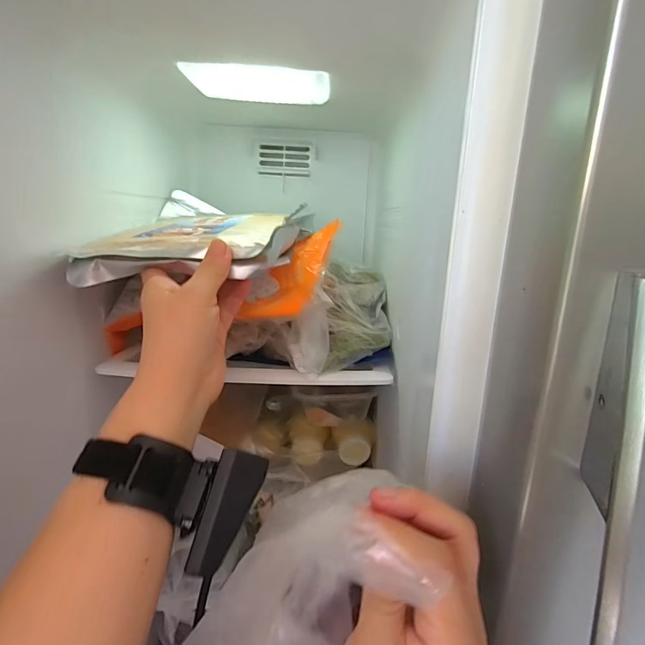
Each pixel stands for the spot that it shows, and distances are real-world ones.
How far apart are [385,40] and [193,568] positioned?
1.339 ft

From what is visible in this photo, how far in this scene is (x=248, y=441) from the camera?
0.499 metres

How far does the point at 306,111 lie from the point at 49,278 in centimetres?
42.3

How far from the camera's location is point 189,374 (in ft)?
0.835

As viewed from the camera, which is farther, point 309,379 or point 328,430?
point 328,430

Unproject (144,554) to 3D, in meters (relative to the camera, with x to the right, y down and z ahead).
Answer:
(-0.090, 0.118, 0.206)

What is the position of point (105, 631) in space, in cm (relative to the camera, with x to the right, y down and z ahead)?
(-9.8, 14.0, 18.4)

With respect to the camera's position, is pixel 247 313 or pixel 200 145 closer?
pixel 247 313

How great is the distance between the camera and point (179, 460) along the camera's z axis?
0.746 ft

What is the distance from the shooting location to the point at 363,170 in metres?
0.604

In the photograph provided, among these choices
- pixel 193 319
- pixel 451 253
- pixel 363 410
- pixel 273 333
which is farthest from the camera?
pixel 363 410

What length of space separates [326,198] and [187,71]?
0.274 metres

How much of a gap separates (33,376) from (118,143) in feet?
0.872

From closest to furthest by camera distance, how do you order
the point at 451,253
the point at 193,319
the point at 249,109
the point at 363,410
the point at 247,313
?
the point at 451,253, the point at 193,319, the point at 247,313, the point at 363,410, the point at 249,109

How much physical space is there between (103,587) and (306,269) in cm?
27.5

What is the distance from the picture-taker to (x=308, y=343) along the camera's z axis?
0.388 metres

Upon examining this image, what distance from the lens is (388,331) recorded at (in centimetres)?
42.5

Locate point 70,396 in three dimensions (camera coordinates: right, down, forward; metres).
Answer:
(-0.228, 0.067, 0.368)

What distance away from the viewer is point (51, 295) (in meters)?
0.344

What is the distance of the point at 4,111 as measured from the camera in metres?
0.298

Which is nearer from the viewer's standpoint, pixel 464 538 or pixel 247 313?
pixel 464 538

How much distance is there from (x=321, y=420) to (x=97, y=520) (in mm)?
352

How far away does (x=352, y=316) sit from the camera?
426 millimetres
